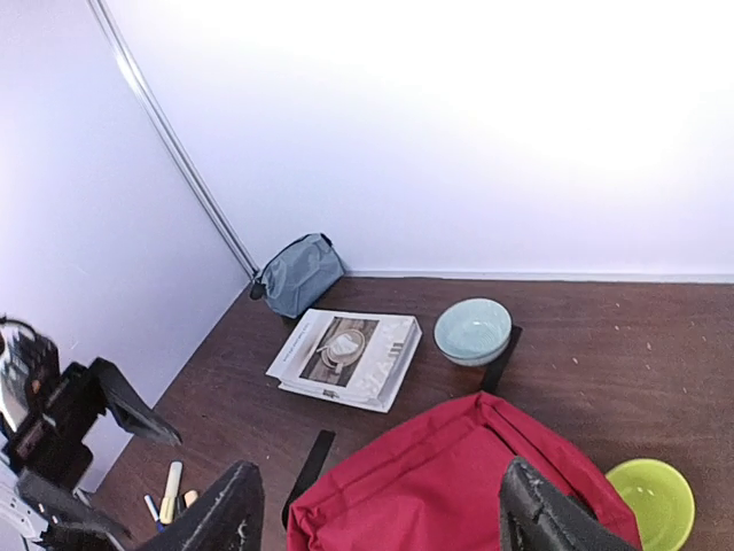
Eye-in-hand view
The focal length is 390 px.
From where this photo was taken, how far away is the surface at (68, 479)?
197 millimetres
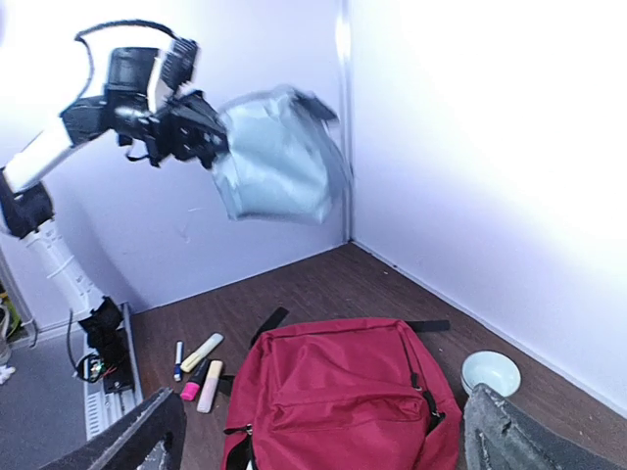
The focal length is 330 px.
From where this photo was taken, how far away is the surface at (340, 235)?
1107 millimetres
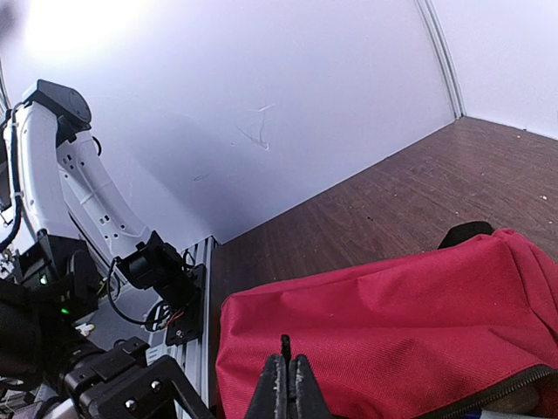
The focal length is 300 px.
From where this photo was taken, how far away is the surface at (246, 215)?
682 millimetres
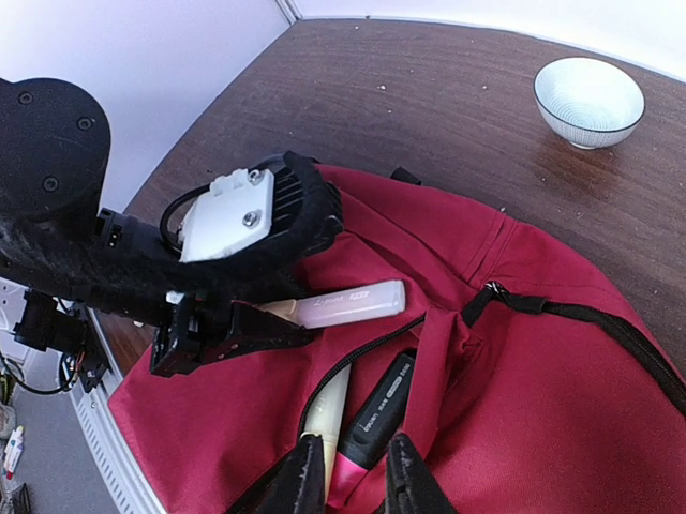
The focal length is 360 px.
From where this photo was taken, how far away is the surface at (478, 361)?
197 millimetres
